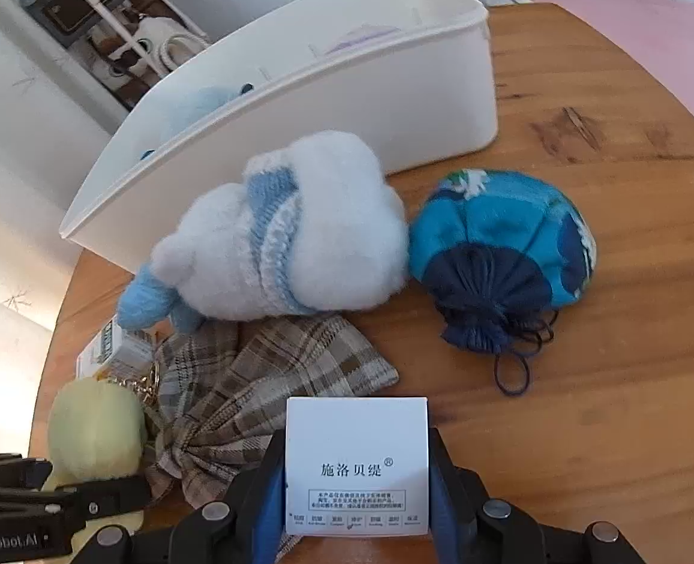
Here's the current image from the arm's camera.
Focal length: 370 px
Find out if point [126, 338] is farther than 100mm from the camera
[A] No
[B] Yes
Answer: B
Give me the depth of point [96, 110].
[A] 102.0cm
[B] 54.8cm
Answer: B
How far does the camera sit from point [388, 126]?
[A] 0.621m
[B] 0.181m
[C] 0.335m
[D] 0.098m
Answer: B
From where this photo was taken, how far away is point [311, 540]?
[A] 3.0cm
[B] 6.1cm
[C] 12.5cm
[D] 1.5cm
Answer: C
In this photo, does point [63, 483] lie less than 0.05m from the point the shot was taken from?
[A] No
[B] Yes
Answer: A
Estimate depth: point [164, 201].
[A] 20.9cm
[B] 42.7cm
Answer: A
